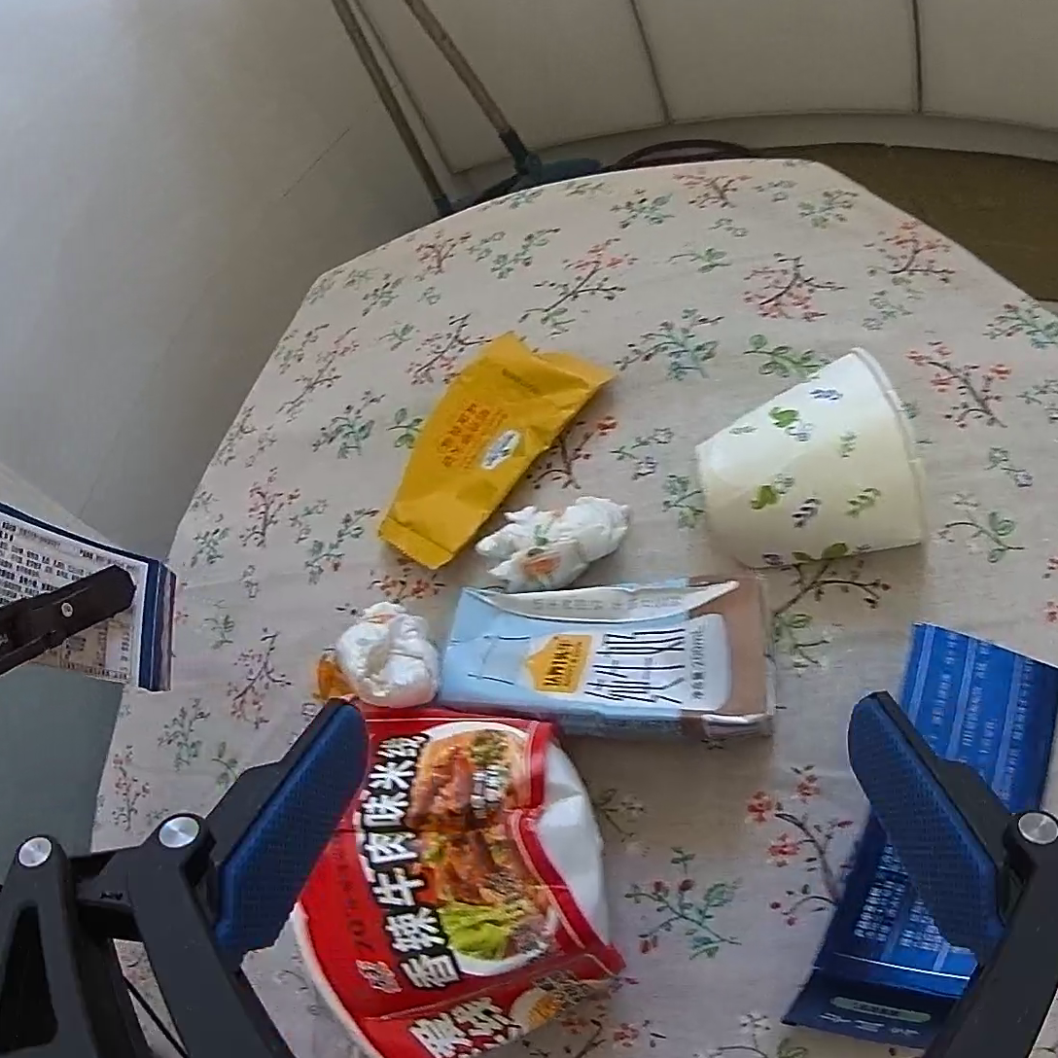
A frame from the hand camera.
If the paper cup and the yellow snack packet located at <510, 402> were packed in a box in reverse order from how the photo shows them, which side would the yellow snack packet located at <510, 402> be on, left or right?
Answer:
right
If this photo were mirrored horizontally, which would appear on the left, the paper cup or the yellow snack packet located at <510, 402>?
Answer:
the paper cup
